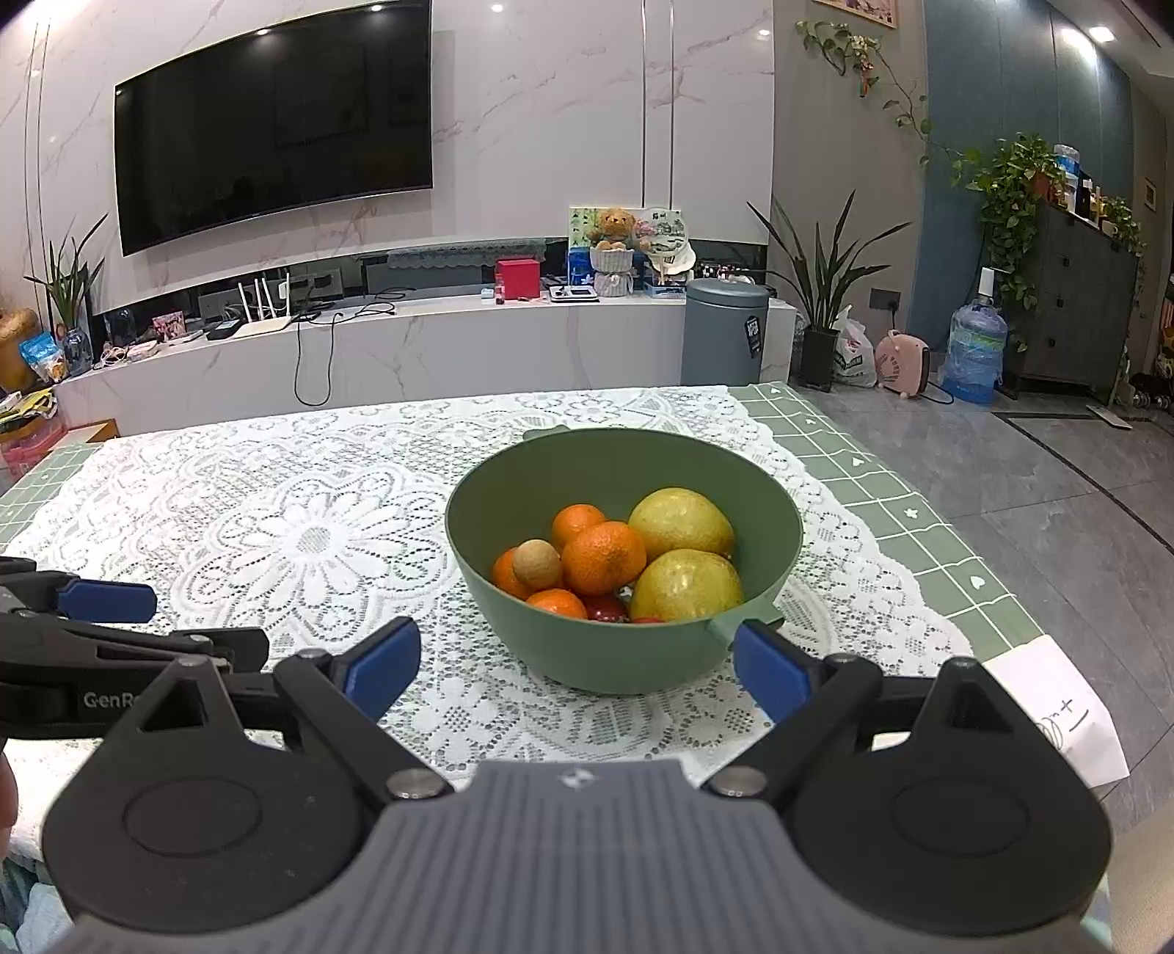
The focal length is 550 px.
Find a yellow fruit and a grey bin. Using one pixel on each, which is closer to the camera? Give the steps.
Yellow fruit: pixel (536, 561), depth ≈ 29.4 cm
Grey bin: pixel (723, 312), depth ≈ 145.6 cm
Depths: 29.4 < 145.6
Closer to the camera: yellow fruit
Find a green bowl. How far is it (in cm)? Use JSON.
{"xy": [507, 501], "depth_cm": 35.8}
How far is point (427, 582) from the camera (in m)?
0.370
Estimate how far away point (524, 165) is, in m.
1.596
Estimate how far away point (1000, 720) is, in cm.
6.1
